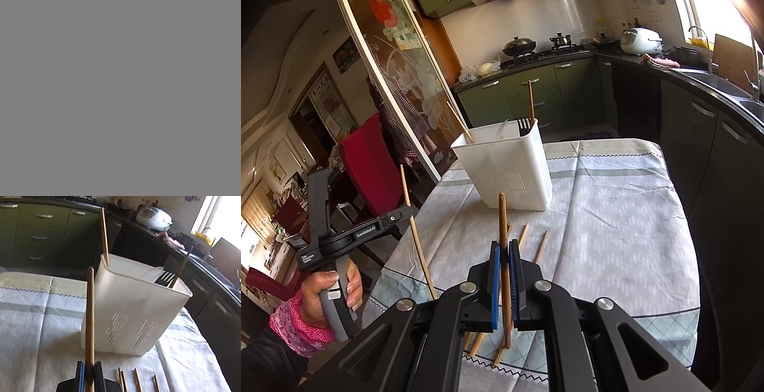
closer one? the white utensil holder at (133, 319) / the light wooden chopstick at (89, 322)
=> the light wooden chopstick
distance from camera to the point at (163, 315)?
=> approximately 270 millimeters
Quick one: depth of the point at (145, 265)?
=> approximately 283 millimeters
